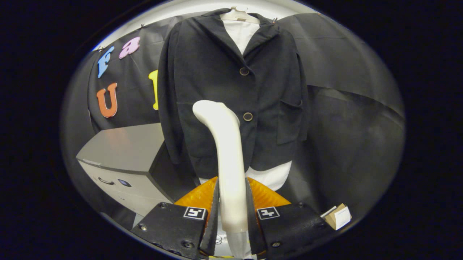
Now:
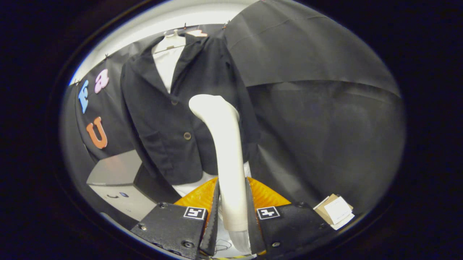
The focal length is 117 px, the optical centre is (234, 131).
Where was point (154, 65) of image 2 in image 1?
[224, 29]
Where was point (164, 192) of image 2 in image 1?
[181, 185]
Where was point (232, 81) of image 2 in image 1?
[299, 73]
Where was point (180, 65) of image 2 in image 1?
[259, 38]
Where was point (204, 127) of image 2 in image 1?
[270, 112]
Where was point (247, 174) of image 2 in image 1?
[287, 173]
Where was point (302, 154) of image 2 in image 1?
[329, 162]
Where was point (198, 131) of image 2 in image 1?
[262, 113]
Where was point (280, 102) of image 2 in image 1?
[324, 107]
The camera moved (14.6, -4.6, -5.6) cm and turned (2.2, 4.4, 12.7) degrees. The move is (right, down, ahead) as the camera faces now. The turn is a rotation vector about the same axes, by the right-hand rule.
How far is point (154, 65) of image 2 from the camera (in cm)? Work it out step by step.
Same point in image 1: (224, 29)
Lens distortion: too large to triangulate
Depth by eye ≈ 23.7 cm
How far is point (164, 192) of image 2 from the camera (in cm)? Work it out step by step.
Same point in image 1: (181, 185)
Lens distortion: too large to triangulate
Depth by eye ≈ 38.0 cm
